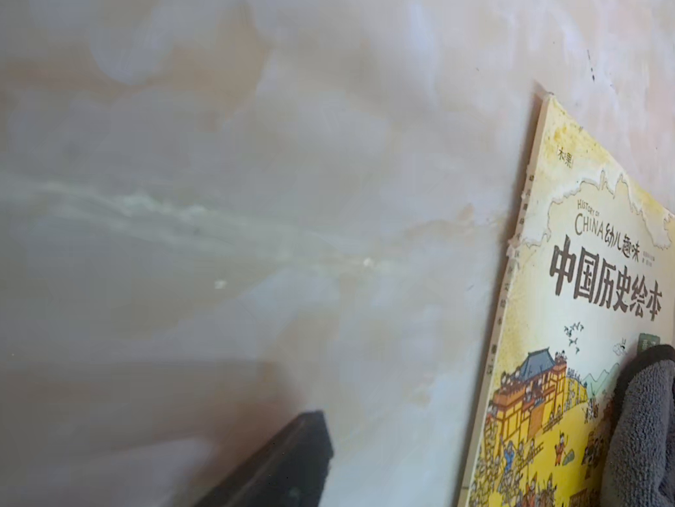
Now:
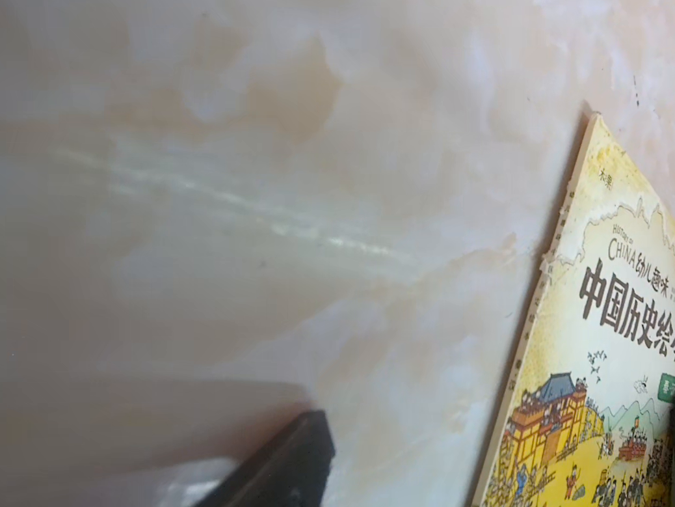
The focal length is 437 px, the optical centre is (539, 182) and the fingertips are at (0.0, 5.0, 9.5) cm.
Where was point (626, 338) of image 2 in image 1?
[601, 307]
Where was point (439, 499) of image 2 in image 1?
[408, 474]
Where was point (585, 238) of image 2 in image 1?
[550, 218]
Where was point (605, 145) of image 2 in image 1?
[562, 124]
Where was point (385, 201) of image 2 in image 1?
[329, 172]
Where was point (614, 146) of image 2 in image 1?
[571, 123]
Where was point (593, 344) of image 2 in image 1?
[569, 317]
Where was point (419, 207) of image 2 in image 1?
[367, 178]
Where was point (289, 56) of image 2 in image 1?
[212, 16]
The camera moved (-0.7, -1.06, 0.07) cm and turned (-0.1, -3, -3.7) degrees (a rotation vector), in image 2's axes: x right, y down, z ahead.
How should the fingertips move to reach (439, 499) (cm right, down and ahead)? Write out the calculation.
Same point in image 1: (408, 474)
Lens distortion: small
Without the rotation = (408, 474) rotated by (0.1, 3, 3.7) degrees = (415, 460)
Shift in y = 460 − 499 = -39 px
Pixels from centre = 460 − 182 = 278 px
Depth = (focal length × move down − pixels from centre × move ahead) / shift = (437 × (-1.06) − 278 × 0.07) / (-39) = (-463.22 − 19.46) / (-39) = -482.68 / (-39) = 12.4 cm
Right of the camera ≈ -2.8 cm
Down from the camera ≈ 8.5 cm
From the fingertips = (right, down, depth) − fingertips = (-2.8, 8.5, 12.4) − (0.0, 5.0, 9.5) = (-2.8, 3.5, 2.9) cm
Between the fingers? no
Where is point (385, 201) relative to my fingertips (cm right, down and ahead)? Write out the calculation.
Same point in image 1: (329, 172)
Lens distortion: small
Without the rotation = (329, 172) rotated by (0.1, 3, 3.7) degrees = (358, 159)
Shift in y = 159 − 201 = -42 px
Pixels from centre = 159 − 182 = -23 px
Depth = (focal length × move down − pixels from centre × move ahead) / shift = (437 × (-1.06) − (-23) × 0.07) / (-42) = (-463.22 − (-1.61)) / (-42) = -461.61 / (-42) = 11.0 cm
Right of the camera = (x − centre x) × depth / focal length = (385 − 539) × 11.0 / 437 = -3.9 cm
Down from the camera = (y − centre y) × depth / focal length = (201 − 182) × 11.0 / 437 = 0.5 cm
From the fingertips = (right, down, depth) − fingertips = (-3.9, 0.5, 11.0) − (0.0, 5.0, 9.5) = (-3.9, -4.5, 1.5) cm
Between the fingers? no
